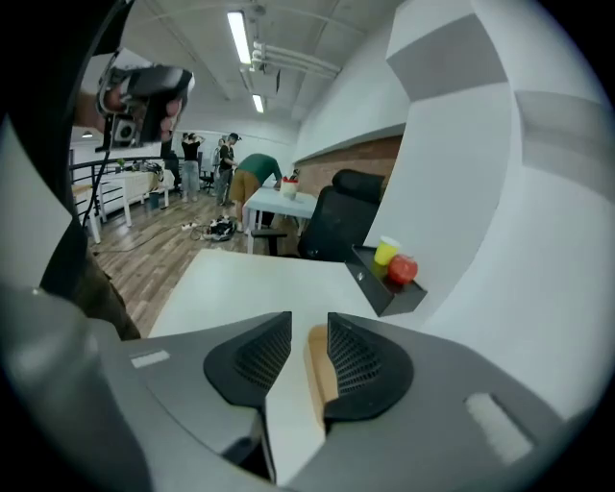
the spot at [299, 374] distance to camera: 190 mm
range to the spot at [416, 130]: 380 mm
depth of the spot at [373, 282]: 381 mm
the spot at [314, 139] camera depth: 2043 mm
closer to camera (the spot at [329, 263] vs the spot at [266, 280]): the spot at [266, 280]
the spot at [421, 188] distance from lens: 386 mm
